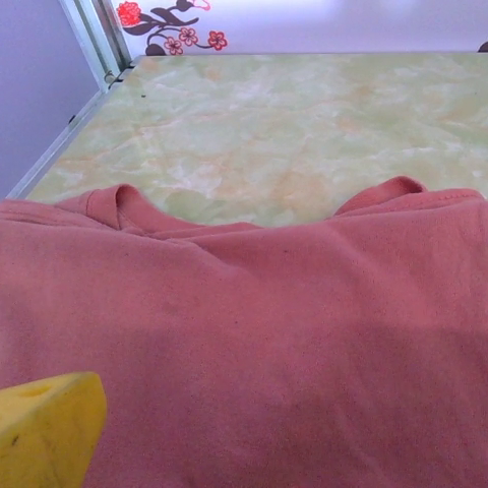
**Question:** What's the remaining forward stroke to the red cloth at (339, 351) (cm)? Number only.
**Answer:** 4.2

**Question:** Sideways distance, fingertips to the red cloth (cm)? Number only. Positive means right.
**Answer:** 1.4

